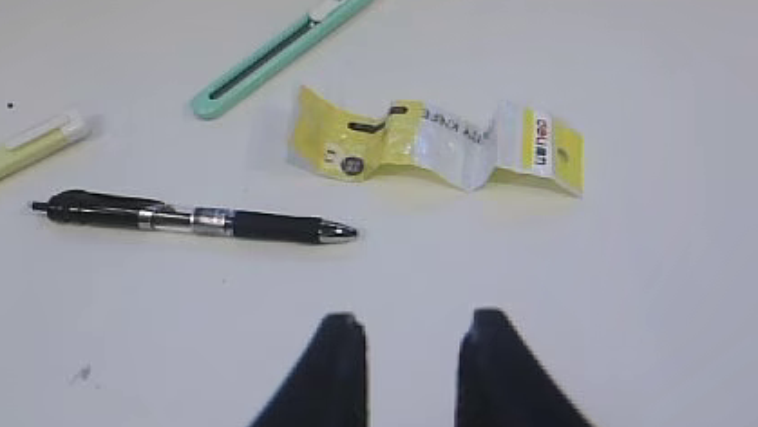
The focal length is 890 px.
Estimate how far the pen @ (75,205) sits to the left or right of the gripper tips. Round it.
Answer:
14 cm left
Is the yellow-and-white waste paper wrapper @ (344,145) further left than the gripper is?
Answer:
yes
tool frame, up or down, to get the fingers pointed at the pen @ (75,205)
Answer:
down
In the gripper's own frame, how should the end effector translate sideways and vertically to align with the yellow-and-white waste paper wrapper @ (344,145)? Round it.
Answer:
2 cm left and 10 cm down
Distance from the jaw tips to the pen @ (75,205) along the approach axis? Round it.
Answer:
25 cm
